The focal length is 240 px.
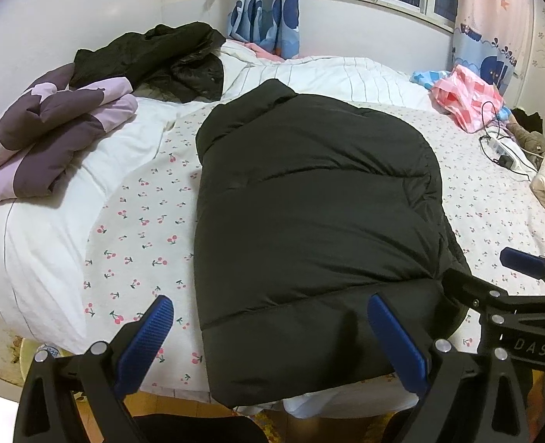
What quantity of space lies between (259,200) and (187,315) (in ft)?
0.481

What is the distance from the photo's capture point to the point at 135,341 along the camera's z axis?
2.74 inches

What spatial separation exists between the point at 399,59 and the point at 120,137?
131.5 centimetres

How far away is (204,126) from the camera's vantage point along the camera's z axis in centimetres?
30.8

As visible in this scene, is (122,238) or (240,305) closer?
(240,305)

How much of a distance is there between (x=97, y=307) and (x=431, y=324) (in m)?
0.327

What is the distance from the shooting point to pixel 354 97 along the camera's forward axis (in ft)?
2.352

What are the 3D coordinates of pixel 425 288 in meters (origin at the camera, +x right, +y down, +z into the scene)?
(0.110, 0.047, 0.142)

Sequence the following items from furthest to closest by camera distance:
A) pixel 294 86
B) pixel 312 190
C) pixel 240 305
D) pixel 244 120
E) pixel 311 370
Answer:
pixel 294 86
pixel 244 120
pixel 312 190
pixel 240 305
pixel 311 370

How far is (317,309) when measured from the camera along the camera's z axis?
12.9cm

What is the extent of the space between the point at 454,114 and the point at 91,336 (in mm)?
1160

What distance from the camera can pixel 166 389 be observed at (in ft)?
0.615

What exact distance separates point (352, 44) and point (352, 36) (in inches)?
1.84

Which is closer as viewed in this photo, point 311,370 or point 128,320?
point 311,370

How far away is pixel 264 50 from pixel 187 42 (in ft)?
1.471

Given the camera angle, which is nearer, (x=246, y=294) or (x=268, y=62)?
(x=246, y=294)

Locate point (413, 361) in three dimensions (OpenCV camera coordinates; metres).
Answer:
(0.048, 0.046, 0.060)

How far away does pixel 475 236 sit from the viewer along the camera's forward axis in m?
0.321

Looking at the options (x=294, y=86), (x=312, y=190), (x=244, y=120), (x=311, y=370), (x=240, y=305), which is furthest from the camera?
(x=294, y=86)

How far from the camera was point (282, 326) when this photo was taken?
13.0cm

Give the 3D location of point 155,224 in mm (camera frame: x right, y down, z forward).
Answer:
(-164, 3, 307)

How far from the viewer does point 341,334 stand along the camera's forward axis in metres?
0.121

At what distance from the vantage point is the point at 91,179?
294 mm
